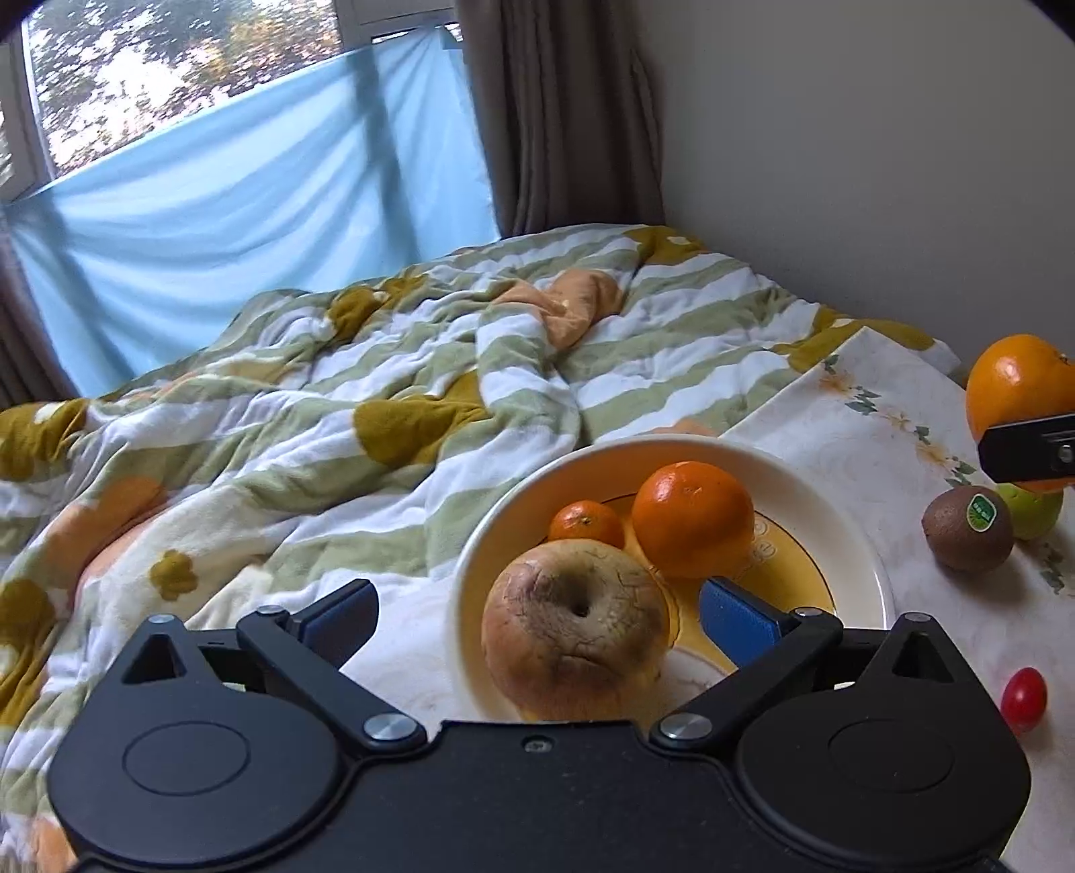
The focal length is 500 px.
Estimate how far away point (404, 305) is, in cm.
87.0
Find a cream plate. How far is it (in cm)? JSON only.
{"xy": [811, 556], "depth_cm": 22.0}
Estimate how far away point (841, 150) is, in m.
0.635
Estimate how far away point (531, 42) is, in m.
0.850
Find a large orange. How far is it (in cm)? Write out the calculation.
Pixel: (692, 514)
Opposite edges: (692, 461), (692, 578)
Apparent size = 578 - 461 = 117 px
Physical size: about 5.3 cm
Depth = focal length * physical size / apparent size = 500 * 5.3 / 117 = 22.6 cm
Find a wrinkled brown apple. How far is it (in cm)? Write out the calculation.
Pixel: (576, 616)
Opposite edges: (482, 629), (668, 629)
Apparent size = 668 - 482 = 186 px
Physical size: about 6.6 cm
Depth = focal length * physical size / apparent size = 500 * 6.6 / 186 = 17.7 cm
